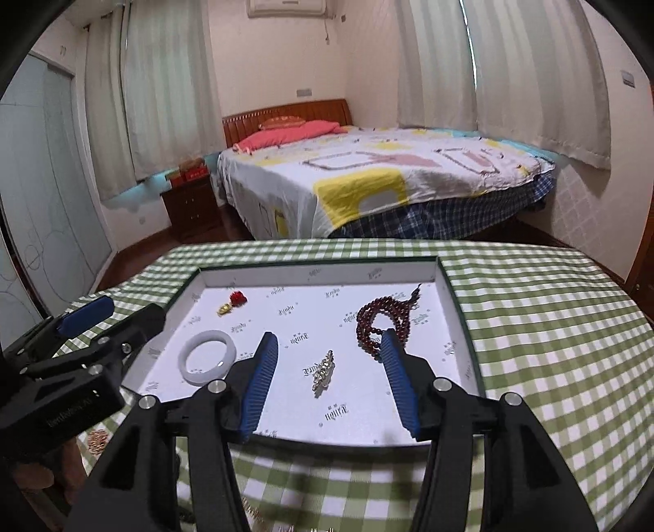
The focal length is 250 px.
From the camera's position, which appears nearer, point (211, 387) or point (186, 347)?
point (211, 387)

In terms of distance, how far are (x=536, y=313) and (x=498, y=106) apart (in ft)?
5.07

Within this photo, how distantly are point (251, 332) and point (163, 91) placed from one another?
2521 mm

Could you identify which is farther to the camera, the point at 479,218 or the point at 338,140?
the point at 338,140

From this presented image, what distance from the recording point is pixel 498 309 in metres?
0.24

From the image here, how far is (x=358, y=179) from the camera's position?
0.49 meters

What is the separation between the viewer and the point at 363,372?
0.21 metres

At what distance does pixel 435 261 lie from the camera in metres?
0.28

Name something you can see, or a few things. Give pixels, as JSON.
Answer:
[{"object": "coppery chain", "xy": [98, 438]}, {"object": "bangle", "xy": [207, 362]}]

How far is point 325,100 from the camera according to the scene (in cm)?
227.8

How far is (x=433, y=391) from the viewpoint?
7.1 cm

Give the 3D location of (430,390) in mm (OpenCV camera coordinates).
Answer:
(33, 38, 73)

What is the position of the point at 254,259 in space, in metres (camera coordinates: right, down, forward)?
(-0.137, -0.030, 0.443)

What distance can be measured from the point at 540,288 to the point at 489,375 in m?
0.18

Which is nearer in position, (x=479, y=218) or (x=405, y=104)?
(x=479, y=218)

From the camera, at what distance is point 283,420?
0.18 metres

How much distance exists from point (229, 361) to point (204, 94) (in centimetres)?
246.4

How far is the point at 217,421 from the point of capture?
0.06 m
